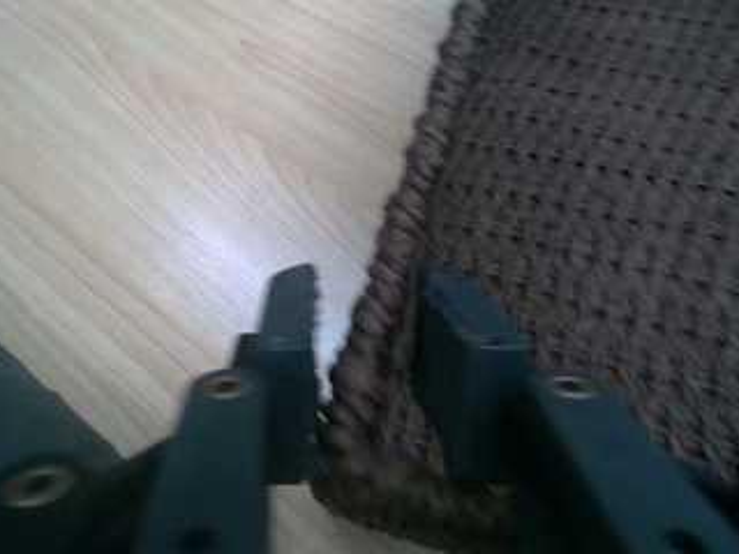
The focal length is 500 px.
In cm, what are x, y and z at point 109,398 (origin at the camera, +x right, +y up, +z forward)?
(-10.9, -5.1, 20.1)

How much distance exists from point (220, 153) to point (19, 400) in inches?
6.04

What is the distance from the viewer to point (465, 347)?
0.254ft

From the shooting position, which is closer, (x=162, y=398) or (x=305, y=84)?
(x=162, y=398)

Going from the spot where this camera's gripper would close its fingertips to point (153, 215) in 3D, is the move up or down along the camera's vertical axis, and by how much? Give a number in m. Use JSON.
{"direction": "up", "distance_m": 0.037}

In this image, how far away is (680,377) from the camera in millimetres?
195

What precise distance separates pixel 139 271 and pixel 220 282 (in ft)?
0.131

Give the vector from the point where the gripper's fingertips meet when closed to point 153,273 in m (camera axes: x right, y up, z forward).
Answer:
(-0.100, 0.008, 0.116)

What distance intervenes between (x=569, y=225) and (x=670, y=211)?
1.74 inches

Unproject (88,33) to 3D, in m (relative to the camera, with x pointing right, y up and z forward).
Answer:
(-0.180, 0.157, 0.305)

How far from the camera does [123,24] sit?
0.309m

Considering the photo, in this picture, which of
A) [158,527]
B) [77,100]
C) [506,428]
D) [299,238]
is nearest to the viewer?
[158,527]

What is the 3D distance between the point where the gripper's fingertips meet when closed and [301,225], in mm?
139

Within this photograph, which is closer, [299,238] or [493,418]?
[493,418]

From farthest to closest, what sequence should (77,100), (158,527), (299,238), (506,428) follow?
1. (77,100)
2. (299,238)
3. (506,428)
4. (158,527)

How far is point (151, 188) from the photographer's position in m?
0.251

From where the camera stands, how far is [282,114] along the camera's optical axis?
0.910ft

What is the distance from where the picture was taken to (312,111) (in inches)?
10.97

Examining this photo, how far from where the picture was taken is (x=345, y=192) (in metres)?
0.254

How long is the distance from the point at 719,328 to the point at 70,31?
38.5 cm

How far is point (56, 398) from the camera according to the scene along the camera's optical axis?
17.7 cm

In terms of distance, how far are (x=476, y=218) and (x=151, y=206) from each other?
159 millimetres

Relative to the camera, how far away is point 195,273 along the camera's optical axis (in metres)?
0.229

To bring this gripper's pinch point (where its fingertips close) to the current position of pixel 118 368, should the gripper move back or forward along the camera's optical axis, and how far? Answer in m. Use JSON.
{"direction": "forward", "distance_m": 0.094}

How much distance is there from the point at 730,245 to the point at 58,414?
0.270 meters

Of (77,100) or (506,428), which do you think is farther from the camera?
(77,100)

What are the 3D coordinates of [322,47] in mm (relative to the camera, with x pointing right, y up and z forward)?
(-29, 140, 303)
